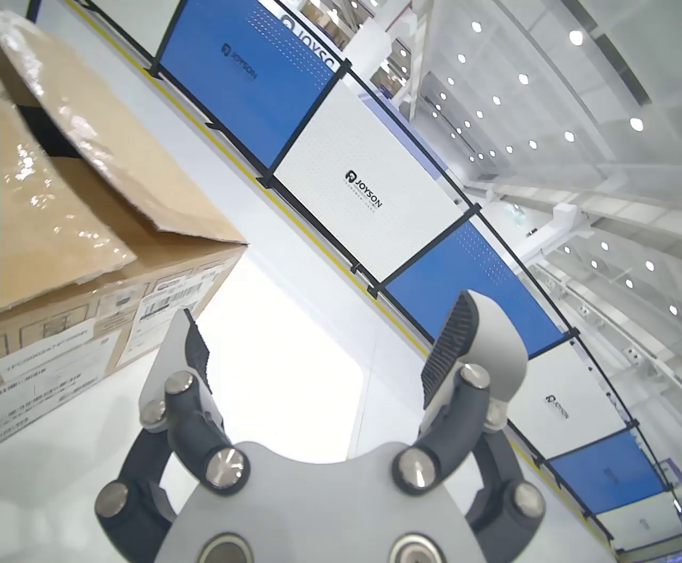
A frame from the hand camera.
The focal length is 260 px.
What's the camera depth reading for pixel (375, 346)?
1.92 meters

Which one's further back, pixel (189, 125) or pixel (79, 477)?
pixel (189, 125)

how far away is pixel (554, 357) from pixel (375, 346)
1.65 meters

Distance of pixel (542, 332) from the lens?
2.14 meters

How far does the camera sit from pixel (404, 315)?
2.48 meters

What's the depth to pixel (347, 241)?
2.39 meters

